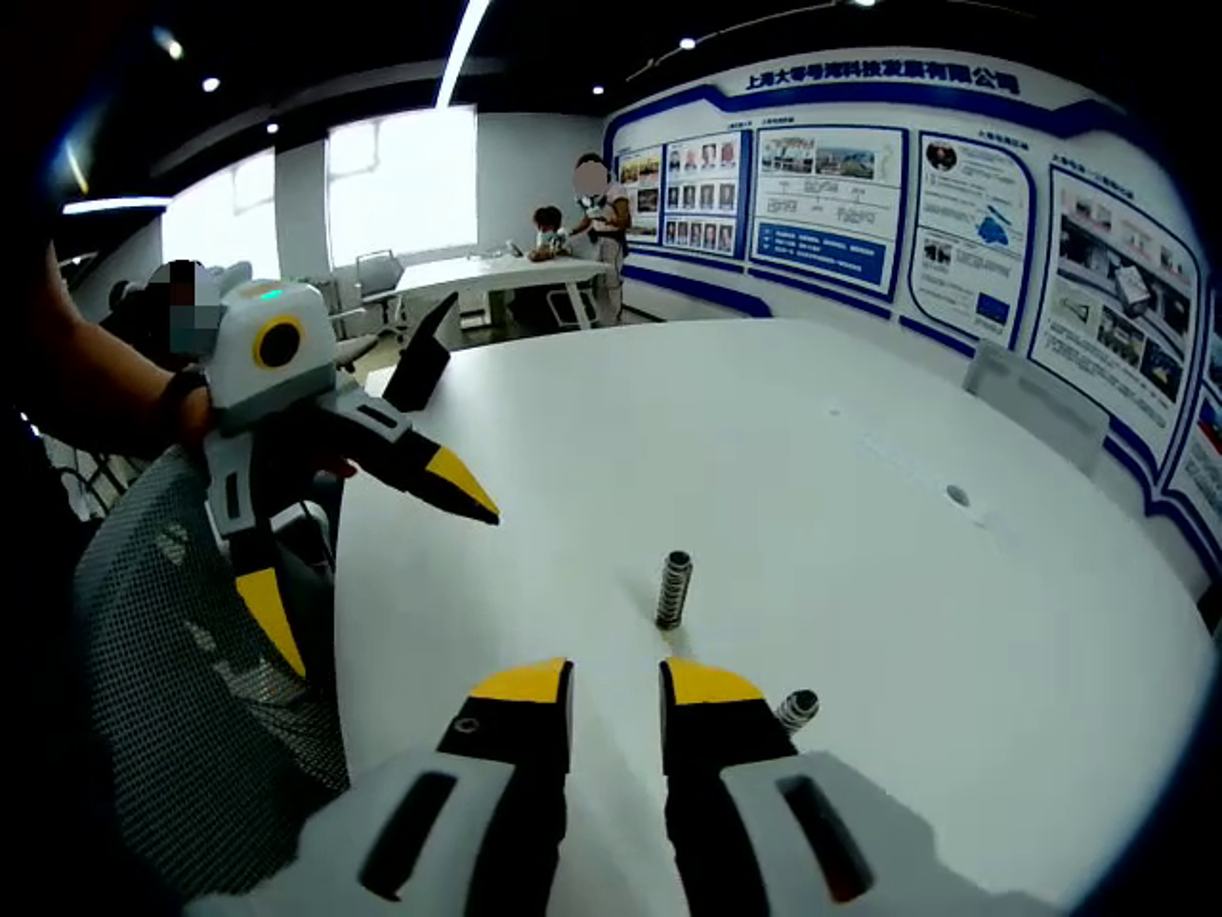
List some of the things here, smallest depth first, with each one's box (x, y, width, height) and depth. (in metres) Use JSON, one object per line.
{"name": "metal spring", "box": [775, 690, 44, 46], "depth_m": 0.132}
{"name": "metal spring", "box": [655, 550, 38, 80], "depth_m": 0.199}
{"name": "gray office chair", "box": [300, 277, 78, 96], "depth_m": 1.872}
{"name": "white desk", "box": [395, 256, 212, 73], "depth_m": 1.924}
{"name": "white chair", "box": [546, 288, 54, 43], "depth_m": 2.251}
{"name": "gray office chair", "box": [355, 250, 48, 81], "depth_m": 3.213}

